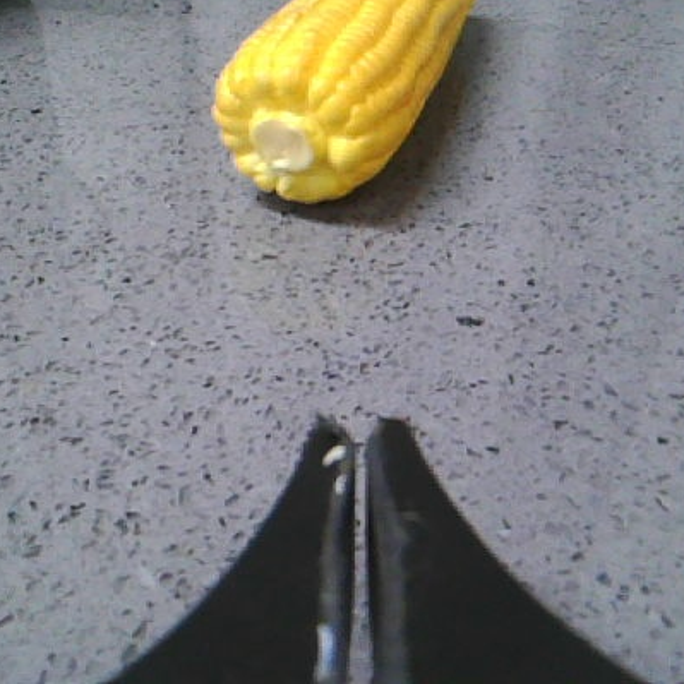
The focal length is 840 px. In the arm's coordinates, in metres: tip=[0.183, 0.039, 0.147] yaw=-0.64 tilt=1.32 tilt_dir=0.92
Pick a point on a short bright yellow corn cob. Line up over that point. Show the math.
Short bright yellow corn cob: at (321, 93)
Spot straight below the gripper: (353, 630)
Gap right in the picture ≈ -0.006 m
Gap up in the picture ≈ 0.117 m
Picture right, in the arm's axes = (cos(yaw), sin(yaw)) = (cos(-0.64), sin(-0.64)) = (0.802, -0.597)
Picture up, in the arm's axes = (-sin(yaw), cos(yaw)) = (0.597, 0.802)
Move = gap right × picture right + gap up × picture up = -0.006 × (0.802, -0.597) + 0.117 × (0.597, 0.802) = (0.065, 0.097) m
New position = tip + move = (0.183, 0.039) + (0.065, 0.097) = (0.248, 0.136) m
Length of the move = √(0.065² + 0.097²) = 0.117 m
Lined up before the move (within 0.02 m)? 0.117 ≥ 0.02, so no
